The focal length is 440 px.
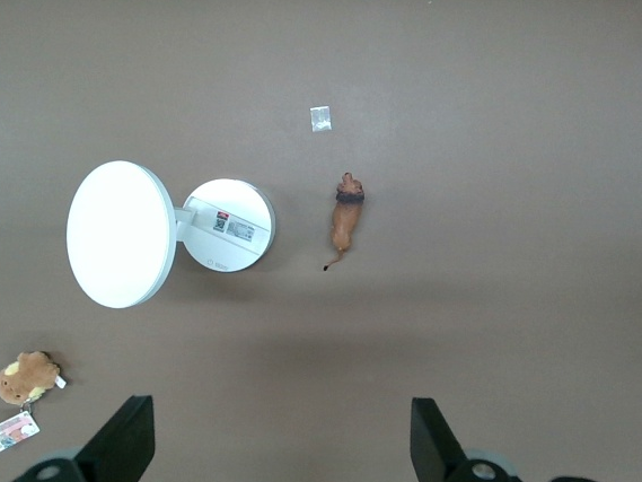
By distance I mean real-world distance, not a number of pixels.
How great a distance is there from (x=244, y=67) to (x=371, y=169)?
0.209m

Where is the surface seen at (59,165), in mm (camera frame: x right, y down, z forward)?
(-353, -102, 578)

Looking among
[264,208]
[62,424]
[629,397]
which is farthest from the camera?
[62,424]

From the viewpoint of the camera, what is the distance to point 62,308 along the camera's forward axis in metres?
0.600

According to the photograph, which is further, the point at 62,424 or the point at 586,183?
the point at 62,424

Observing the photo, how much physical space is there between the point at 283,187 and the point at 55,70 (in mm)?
339

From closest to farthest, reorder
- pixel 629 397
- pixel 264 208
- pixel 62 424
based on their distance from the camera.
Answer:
pixel 264 208 → pixel 629 397 → pixel 62 424

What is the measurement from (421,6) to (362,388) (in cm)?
49.8

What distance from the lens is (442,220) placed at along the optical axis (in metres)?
0.566

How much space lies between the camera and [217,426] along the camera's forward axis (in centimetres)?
60.9

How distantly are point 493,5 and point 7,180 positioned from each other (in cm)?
67.3

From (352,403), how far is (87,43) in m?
0.593

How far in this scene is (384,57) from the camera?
0.547 metres

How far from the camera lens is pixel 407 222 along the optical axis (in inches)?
22.38

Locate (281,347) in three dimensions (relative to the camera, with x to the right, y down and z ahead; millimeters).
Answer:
(-54, 144, 593)

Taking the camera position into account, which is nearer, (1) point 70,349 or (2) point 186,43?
(2) point 186,43

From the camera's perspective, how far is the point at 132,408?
13.6 centimetres

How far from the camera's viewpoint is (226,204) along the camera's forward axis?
1.781ft

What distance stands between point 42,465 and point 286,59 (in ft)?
1.744

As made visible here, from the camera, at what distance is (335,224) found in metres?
0.524

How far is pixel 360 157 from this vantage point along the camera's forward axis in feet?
1.842

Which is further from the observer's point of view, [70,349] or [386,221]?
[70,349]

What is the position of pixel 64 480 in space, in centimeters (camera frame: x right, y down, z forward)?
(-5.9, 5.6, 9.9)
